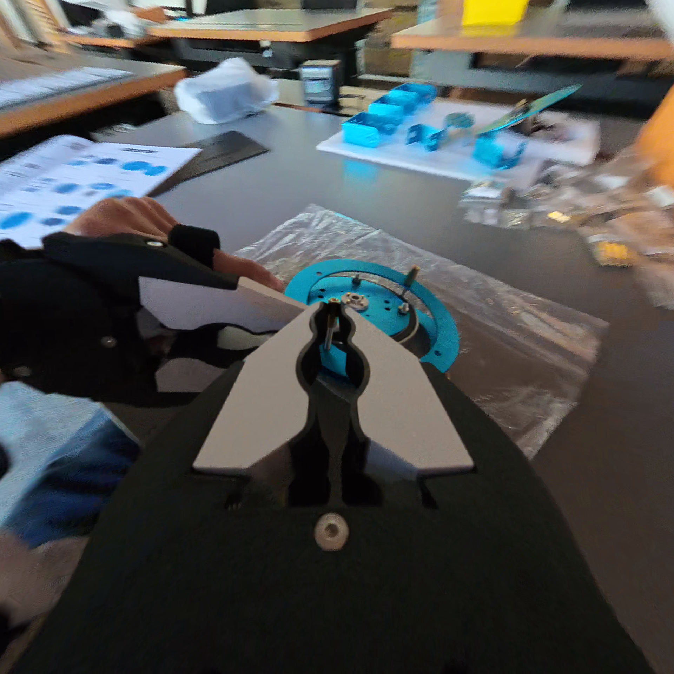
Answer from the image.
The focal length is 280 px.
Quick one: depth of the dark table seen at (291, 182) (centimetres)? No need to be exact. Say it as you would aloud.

Thirty-nine centimetres

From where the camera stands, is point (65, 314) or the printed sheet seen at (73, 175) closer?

Point (65, 314)

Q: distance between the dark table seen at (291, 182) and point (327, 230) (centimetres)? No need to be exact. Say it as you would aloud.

Thirteen centimetres

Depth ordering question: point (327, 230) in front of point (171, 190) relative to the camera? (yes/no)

Yes

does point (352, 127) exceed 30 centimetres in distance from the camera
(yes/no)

Yes

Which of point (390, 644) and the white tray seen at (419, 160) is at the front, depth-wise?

Point (390, 644)

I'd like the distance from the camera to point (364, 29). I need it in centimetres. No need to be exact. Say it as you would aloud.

One hundred forty-nine centimetres

